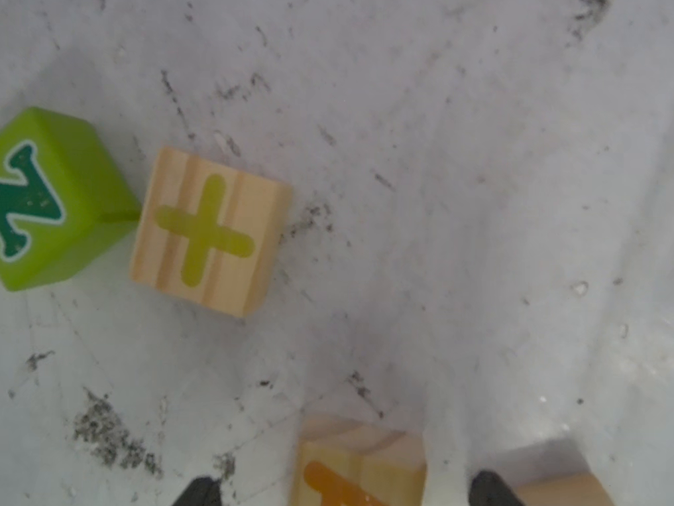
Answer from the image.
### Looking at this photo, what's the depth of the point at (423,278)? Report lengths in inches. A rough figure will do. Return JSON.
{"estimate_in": 4}

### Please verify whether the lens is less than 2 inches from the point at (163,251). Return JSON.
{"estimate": false}

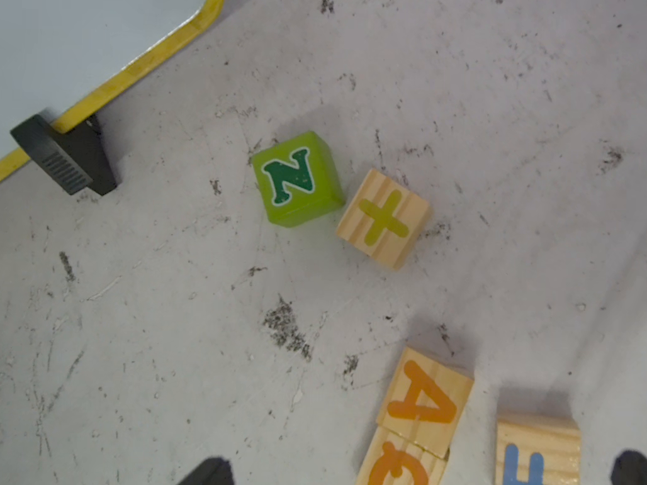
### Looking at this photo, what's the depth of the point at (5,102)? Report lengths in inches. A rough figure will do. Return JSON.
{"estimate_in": 8}

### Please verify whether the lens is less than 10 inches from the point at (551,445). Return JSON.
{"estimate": true}

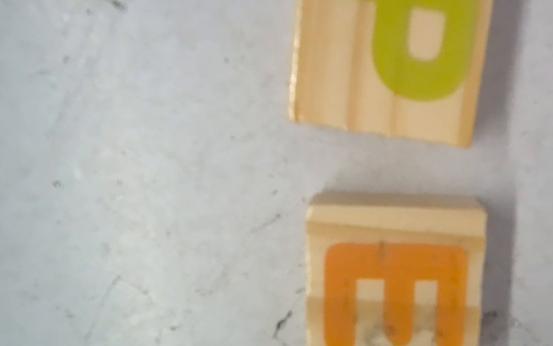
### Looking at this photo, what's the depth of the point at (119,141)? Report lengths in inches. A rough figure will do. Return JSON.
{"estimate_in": 4}

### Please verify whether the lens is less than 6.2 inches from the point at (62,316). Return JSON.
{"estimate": true}

